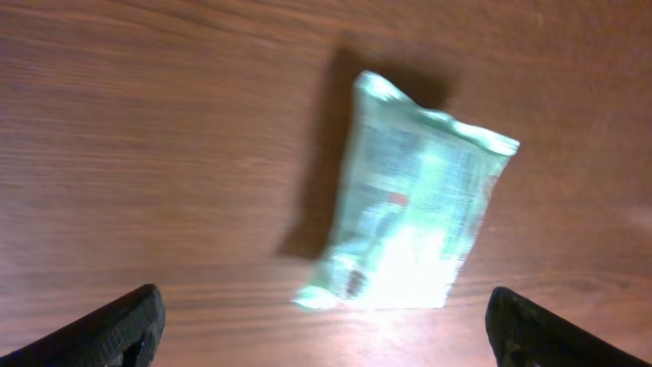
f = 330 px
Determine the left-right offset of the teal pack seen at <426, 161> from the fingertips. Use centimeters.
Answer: right by 5.1 centimeters
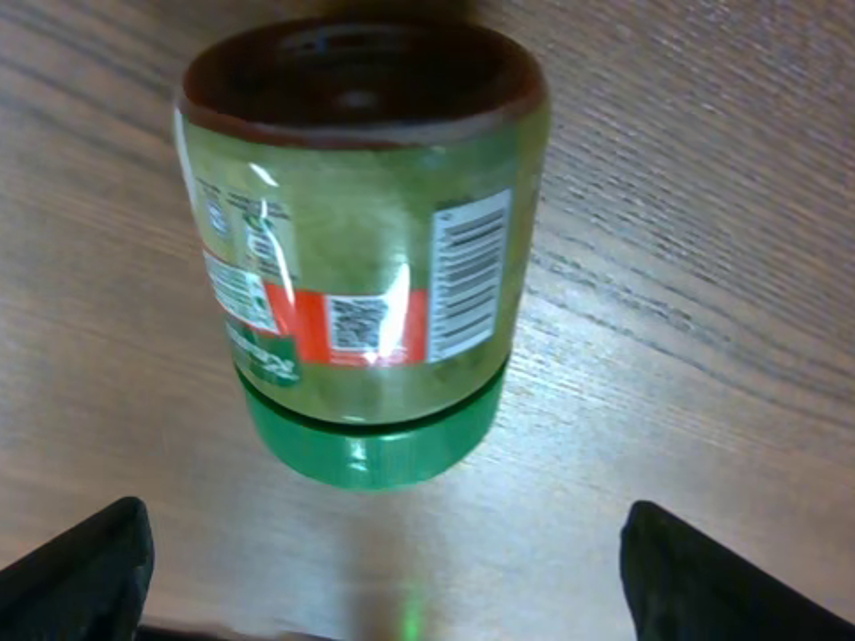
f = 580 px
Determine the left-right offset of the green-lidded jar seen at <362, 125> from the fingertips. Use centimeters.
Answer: left by 0.3 centimeters
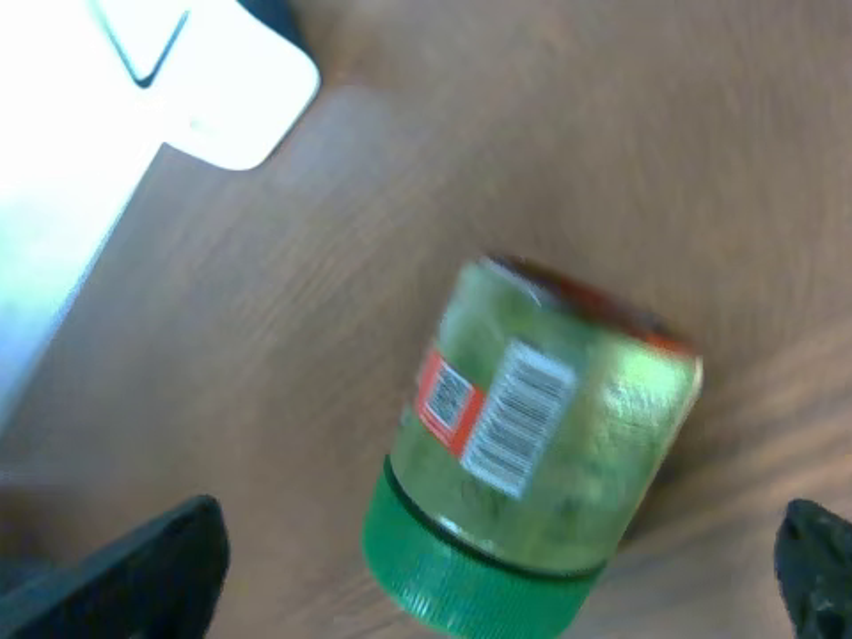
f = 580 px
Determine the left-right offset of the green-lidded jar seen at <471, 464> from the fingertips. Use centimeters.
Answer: left by 0.6 centimeters
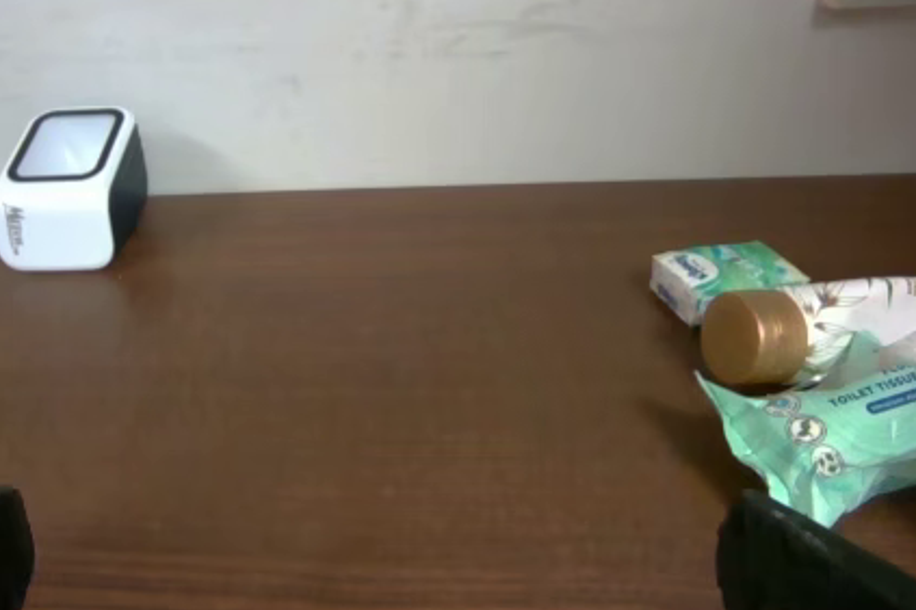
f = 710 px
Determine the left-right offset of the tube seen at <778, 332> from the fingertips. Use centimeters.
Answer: right by 19.5 centimeters
